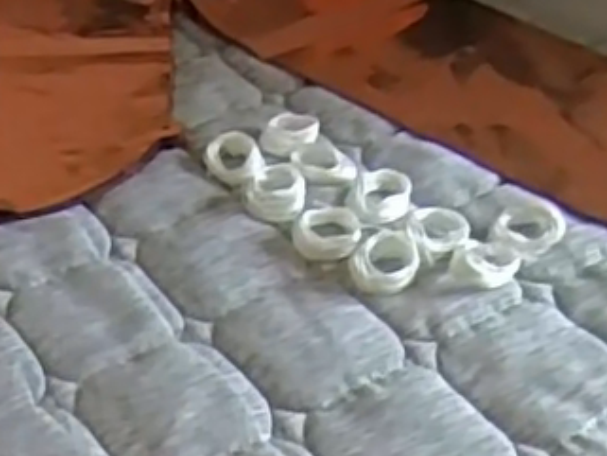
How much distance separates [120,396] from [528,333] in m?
0.168

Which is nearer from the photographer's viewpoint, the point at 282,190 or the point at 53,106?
the point at 282,190

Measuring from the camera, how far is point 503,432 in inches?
16.38

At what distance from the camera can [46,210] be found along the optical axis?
0.507 metres

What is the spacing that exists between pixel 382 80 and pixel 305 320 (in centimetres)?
26.7

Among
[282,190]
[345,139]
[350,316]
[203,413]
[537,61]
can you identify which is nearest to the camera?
[203,413]

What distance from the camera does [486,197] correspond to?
0.522m

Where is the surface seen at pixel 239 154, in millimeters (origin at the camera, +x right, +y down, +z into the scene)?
(-32, -37, 537)

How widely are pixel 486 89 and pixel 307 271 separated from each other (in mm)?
205

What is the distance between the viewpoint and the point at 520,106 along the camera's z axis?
60.9cm

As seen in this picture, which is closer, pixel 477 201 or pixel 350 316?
pixel 350 316

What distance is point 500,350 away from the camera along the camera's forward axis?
1.453 ft

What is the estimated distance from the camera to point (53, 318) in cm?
45.8

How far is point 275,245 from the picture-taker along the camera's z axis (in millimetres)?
494

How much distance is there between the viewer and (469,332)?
0.454 metres

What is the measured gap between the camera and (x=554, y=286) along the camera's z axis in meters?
0.480

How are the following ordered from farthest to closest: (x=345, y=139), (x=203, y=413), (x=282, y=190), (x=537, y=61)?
(x=537, y=61) > (x=345, y=139) > (x=282, y=190) > (x=203, y=413)

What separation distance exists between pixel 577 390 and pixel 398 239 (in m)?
0.099

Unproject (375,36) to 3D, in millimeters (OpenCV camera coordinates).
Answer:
(47, -127, 729)

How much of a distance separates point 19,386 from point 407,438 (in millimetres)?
155

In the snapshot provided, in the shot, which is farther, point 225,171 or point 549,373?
point 225,171

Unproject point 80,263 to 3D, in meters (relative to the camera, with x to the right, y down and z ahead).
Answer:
(-0.102, 0.016, 0.486)

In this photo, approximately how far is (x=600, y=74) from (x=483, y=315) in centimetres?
19.9
